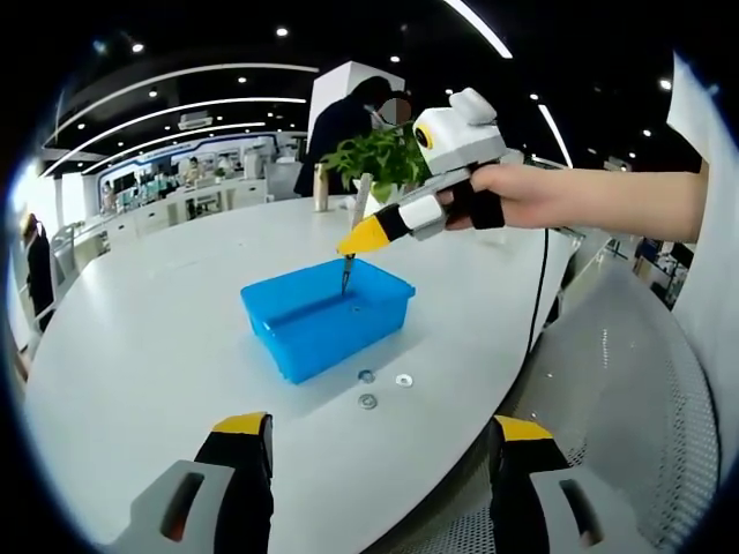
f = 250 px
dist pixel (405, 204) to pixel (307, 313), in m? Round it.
about 0.19 meters
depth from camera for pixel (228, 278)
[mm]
about 374 millimeters
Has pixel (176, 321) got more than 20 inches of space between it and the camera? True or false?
false
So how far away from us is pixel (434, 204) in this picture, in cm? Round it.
about 18 centimeters
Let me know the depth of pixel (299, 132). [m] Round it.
about 3.80 meters
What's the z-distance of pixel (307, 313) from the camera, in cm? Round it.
about 30 centimeters
